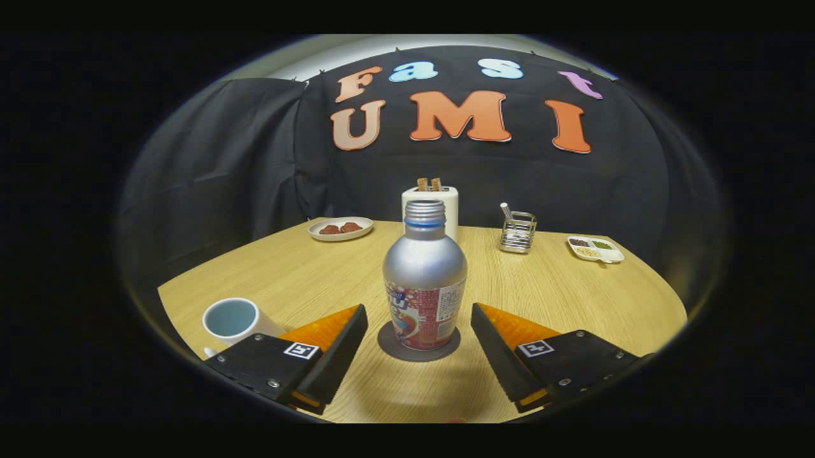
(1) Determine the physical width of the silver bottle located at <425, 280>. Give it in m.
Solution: 0.067 metres
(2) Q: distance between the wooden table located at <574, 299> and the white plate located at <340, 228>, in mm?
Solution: 669 millimetres
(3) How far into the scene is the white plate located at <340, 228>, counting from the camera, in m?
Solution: 0.654 metres
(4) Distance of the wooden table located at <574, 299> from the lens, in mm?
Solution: 243 millimetres
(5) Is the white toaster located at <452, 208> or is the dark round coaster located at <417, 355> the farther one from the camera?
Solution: The white toaster
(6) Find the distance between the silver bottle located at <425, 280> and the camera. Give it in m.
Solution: 0.149 metres
